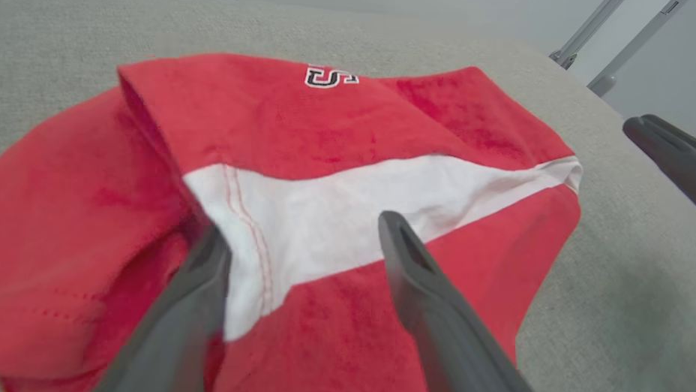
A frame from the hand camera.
how far away is pixel (478, 264) from the camera in this shot
Answer:
Approx. 16.2 cm.
Is distance camera to the garment at (330, 124) smaller than 30 cm? (Y/N)
Answer:
Y.
Please report the distance between the lens and pixel (172, 51).
Answer:
Approx. 22.3 cm.
What distance separates pixel (502, 25) from the camera?
Answer:
Approx. 91.7 cm.
